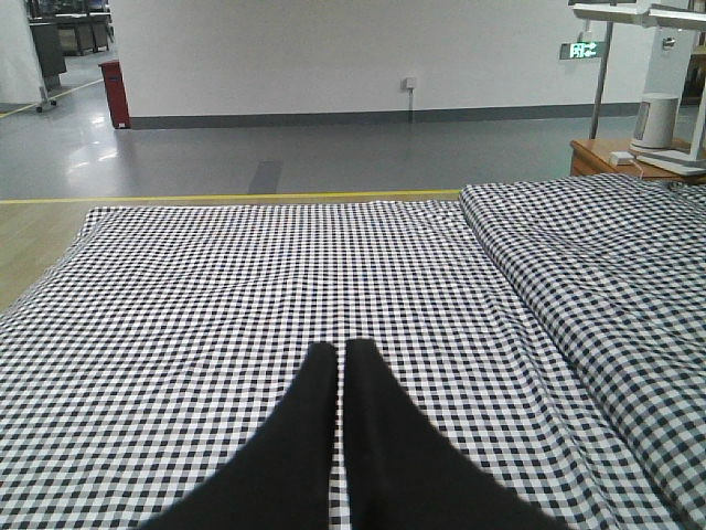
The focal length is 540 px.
Say whether pixel 66,420 is located less than 1 m from the camera that shot this. Yes
Distance of pixel 245,338 from the lens, in meters? Digits only. 0.92
Please tell me the depth of pixel 321,77 as seen from the camera. In meters, please. Digits only. 4.30
So how far is pixel 321,77 from pixel 66,420, in meters? Digits only. 3.87
Determine the distance from pixel 500,370 to pixel 245,338. In meters, please. Digits only. 0.41
Would you say pixel 479,202 or pixel 384,76 is farther from the camera? pixel 384,76
Estimate how far from the lens pixel 519,187 is. In meters, please. Digits only. 1.38
What's the z-distance of pixel 500,370 from the camera, in meters? Digits only. 0.82
